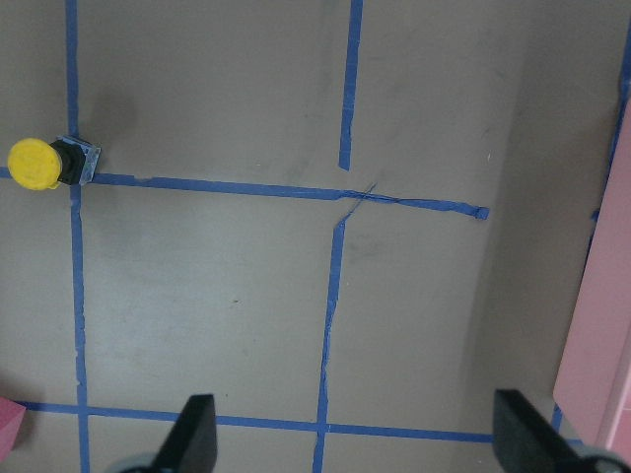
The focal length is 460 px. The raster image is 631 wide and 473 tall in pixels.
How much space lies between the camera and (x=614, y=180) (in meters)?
0.398

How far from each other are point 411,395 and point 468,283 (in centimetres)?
12.6

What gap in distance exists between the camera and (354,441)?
46.4cm

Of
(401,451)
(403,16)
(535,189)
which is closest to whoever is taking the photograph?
(403,16)

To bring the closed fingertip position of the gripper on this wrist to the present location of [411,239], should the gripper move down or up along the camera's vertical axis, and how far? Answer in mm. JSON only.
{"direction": "up", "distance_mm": 56}

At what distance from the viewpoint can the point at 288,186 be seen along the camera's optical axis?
41.3 centimetres

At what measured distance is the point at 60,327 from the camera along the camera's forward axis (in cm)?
44.4

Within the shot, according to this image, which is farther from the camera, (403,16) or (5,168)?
(5,168)

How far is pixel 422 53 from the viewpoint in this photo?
389 millimetres

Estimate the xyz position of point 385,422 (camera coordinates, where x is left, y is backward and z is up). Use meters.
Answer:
(-0.069, -0.459, -0.185)

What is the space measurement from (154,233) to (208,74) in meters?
0.151

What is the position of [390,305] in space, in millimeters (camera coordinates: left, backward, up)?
(-70, -434, -64)

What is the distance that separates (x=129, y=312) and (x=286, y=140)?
8.77 inches

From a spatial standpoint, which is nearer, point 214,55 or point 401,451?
point 214,55

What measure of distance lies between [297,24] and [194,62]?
0.094 meters

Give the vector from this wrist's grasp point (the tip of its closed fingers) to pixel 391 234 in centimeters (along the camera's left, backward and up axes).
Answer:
(-5.7, -26.0, 6.2)

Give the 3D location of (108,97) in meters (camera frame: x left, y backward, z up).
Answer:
(0.182, -0.400, 0.124)

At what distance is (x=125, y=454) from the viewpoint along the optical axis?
471 mm

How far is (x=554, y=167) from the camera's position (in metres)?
0.407

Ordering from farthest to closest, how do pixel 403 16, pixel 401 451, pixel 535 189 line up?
1. pixel 401 451
2. pixel 535 189
3. pixel 403 16

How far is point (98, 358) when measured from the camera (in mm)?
450

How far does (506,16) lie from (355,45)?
128 millimetres

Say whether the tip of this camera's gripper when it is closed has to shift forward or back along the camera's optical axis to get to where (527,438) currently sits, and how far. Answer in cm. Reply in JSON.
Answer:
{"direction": "back", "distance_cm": 4.0}

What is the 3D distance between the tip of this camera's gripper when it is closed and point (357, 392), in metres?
0.309

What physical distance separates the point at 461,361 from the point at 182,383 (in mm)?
275

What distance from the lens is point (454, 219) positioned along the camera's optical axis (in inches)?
16.43

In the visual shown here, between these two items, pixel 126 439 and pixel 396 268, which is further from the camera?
pixel 126 439
